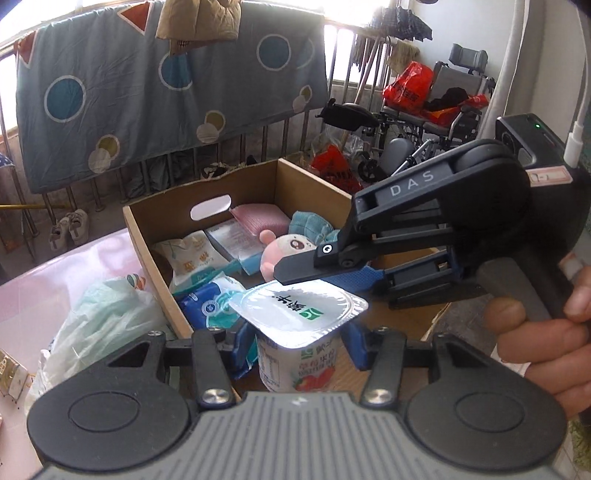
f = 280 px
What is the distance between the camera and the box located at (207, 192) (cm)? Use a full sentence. The scene depth at the box located at (207, 192) is 43.6 centimeters.
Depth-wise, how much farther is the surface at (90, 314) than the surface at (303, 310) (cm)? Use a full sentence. From the viewpoint, the surface at (90, 314) is farther than the surface at (303, 310) by approximately 6.9 centimeters.
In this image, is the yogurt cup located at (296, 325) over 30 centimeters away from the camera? no
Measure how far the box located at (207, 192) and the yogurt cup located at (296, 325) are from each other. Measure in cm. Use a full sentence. The vector from the box located at (207, 192) to the yogurt cup located at (296, 325) has a length of 36.8 centimeters.
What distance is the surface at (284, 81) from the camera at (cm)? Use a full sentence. The range from the camera to the surface at (284, 81) is 140.2 centimeters.
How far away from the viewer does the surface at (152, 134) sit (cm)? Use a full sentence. The z-distance from the camera to the surface at (152, 134) is 117.0 centimeters.
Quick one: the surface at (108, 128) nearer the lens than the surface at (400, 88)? yes
